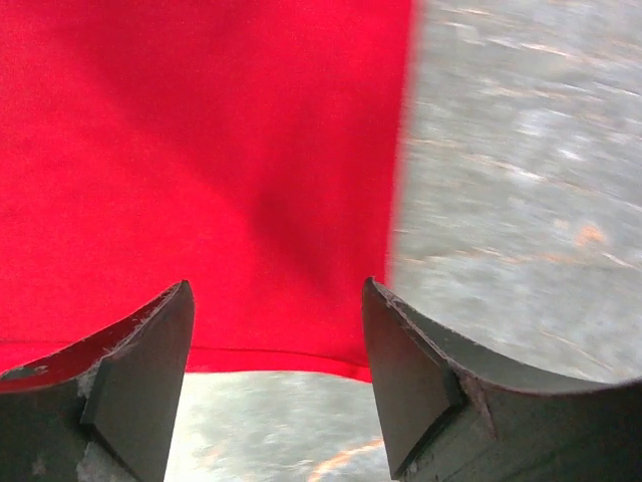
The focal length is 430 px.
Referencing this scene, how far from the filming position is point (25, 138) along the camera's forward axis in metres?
0.182

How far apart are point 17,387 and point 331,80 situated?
181 millimetres

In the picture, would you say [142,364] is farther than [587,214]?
No

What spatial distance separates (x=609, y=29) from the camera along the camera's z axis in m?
0.230

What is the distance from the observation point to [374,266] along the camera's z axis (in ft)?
0.780

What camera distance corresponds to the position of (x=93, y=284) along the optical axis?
8.10 inches

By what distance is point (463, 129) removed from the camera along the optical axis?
22.8 centimetres

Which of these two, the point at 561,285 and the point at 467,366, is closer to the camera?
the point at 467,366

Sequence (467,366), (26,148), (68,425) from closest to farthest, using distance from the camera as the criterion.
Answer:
(68,425), (467,366), (26,148)

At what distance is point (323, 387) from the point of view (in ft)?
0.829

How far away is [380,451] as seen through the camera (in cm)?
27.5

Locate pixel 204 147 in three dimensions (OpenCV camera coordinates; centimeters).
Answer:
(-5.5, -4.4, 20.0)

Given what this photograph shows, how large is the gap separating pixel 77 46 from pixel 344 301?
0.578 ft

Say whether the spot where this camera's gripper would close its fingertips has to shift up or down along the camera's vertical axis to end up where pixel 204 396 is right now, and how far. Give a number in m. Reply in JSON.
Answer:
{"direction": "down", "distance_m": 0.070}

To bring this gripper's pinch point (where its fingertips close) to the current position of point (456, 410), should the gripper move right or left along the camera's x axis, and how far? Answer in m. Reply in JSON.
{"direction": "right", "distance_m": 0.037}

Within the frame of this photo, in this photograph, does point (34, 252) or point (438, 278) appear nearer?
point (34, 252)

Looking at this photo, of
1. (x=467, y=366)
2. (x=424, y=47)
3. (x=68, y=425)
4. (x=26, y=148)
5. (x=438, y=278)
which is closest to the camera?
(x=68, y=425)

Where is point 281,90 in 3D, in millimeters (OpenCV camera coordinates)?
(-19, -69, 200)

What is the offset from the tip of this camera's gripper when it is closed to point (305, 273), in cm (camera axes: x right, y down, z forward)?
(0.7, 0.0, 8.0)

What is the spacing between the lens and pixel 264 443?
255mm

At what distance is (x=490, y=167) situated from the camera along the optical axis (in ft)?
0.777

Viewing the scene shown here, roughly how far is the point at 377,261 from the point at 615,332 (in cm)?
16.8

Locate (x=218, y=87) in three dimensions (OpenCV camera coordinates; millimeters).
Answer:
(-47, -70, 193)

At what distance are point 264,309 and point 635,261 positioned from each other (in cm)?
22.3

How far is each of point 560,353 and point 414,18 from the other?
217mm

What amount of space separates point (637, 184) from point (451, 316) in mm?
127

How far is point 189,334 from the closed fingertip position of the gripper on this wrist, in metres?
0.033
